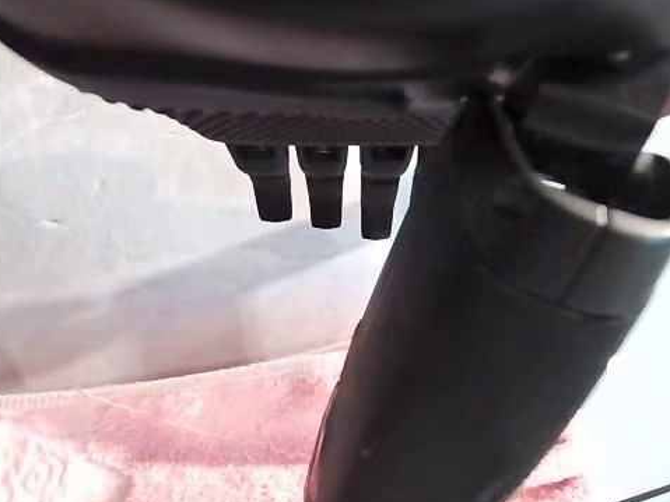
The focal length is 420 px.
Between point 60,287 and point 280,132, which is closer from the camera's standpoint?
point 280,132

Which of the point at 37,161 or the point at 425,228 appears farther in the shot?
the point at 37,161

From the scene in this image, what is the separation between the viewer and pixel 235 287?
0.237m

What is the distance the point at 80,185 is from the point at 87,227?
2.1 cm

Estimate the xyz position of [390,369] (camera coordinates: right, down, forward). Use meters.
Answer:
(0.009, 0.020, 0.070)

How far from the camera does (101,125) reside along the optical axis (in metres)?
0.221

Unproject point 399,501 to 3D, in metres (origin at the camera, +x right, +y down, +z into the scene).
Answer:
(0.013, 0.049, 0.082)

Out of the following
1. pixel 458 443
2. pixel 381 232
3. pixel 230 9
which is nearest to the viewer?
pixel 230 9

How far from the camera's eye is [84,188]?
222 mm

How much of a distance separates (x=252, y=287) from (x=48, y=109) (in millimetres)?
131

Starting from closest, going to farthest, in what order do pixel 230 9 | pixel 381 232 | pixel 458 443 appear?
pixel 230 9 → pixel 458 443 → pixel 381 232

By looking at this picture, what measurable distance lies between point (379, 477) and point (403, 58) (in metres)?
0.073

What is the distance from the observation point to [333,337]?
0.247 m

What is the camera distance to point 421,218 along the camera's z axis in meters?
0.063

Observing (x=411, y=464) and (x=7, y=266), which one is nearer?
(x=411, y=464)

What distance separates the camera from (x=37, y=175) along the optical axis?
21.9 centimetres

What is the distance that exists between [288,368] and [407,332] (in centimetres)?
14.8

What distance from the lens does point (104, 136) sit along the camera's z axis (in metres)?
0.222

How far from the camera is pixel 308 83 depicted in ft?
0.174

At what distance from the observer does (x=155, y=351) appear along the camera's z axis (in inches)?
9.20

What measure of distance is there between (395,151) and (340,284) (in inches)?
5.01

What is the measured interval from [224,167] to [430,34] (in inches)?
7.81

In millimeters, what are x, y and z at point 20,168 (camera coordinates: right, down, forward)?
(-152, -40, 218)
